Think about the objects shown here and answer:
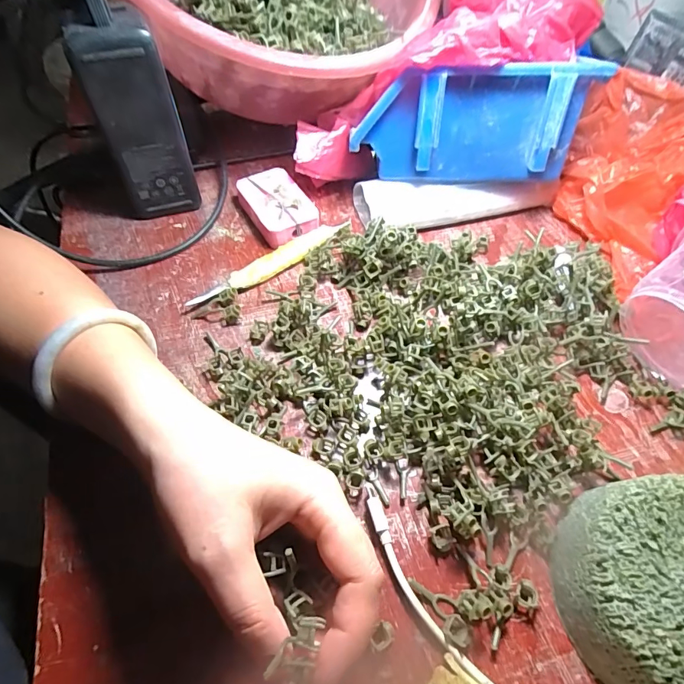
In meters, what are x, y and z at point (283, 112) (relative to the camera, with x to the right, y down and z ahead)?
(-0.050, -0.188, 0.372)

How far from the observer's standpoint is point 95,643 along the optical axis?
20.0cm

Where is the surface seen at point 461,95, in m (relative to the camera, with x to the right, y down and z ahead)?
(0.084, -0.173, 0.322)

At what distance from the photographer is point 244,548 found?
163 millimetres

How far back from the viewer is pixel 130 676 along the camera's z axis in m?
0.192

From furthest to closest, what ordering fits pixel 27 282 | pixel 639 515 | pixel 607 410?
pixel 607 410, pixel 27 282, pixel 639 515

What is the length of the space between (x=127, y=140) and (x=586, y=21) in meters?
0.340

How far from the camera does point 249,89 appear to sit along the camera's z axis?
0.339 meters

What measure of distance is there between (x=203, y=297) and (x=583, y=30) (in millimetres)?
342

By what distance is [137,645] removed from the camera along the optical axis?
20.0 cm

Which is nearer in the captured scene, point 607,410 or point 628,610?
point 628,610

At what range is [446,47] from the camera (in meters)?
0.292

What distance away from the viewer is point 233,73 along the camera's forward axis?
0.324m

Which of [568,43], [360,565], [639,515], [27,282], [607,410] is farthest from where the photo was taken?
[568,43]

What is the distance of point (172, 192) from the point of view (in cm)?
35.7

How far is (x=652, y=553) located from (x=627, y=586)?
2.1 cm

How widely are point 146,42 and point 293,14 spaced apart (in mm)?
110

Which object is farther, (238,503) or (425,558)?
(425,558)

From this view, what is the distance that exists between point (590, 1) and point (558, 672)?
0.420 meters

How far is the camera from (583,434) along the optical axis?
25.1 centimetres

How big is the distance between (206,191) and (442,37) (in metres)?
0.219

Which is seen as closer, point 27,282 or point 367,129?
point 27,282

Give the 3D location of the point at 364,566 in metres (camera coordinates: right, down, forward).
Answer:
(0.009, 0.091, 0.165)
